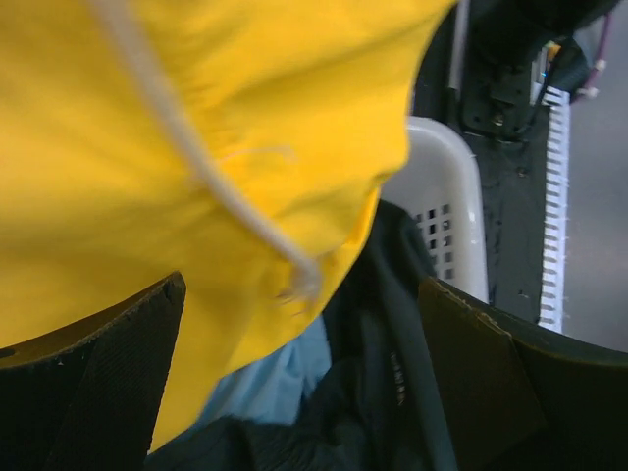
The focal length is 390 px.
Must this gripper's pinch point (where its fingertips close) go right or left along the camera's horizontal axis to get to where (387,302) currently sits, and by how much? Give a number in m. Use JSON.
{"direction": "right", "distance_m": 0.048}

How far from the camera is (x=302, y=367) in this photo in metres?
0.254

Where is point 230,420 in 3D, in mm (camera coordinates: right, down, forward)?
(-46, 100, 209)

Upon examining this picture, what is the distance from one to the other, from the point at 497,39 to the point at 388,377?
308 millimetres

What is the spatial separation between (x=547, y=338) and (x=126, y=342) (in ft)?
0.341

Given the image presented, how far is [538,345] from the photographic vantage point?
0.081 meters

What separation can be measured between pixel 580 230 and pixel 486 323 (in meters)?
0.341

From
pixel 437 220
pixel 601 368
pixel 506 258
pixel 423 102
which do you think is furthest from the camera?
pixel 423 102

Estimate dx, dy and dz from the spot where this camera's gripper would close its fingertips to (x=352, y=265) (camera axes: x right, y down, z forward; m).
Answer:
(0.032, 0.002, 0.138)

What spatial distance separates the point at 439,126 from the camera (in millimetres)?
239

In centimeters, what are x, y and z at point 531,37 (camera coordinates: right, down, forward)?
(18.2, -16.8, 32.1)

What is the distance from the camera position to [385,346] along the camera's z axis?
0.233 m

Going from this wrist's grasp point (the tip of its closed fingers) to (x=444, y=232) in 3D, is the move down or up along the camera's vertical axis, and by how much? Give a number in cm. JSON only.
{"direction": "up", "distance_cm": 2.2}

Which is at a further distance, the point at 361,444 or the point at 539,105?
the point at 539,105

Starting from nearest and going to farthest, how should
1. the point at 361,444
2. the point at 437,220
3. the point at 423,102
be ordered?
the point at 361,444
the point at 437,220
the point at 423,102

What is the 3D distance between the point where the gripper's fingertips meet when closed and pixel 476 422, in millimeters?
73

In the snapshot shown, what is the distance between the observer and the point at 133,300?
0.117m

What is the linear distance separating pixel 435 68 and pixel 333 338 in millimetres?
283

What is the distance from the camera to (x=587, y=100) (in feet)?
1.304

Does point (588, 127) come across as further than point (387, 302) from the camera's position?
Yes

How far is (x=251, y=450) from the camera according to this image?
204 mm

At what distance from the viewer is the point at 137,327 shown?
0.108 m

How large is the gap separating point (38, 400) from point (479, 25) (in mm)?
424

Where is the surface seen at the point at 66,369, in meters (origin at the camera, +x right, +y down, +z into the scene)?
(-0.049, 0.026, 0.076)

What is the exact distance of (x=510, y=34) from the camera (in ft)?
1.079

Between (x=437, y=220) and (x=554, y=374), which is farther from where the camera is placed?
(x=437, y=220)

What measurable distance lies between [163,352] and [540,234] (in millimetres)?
347
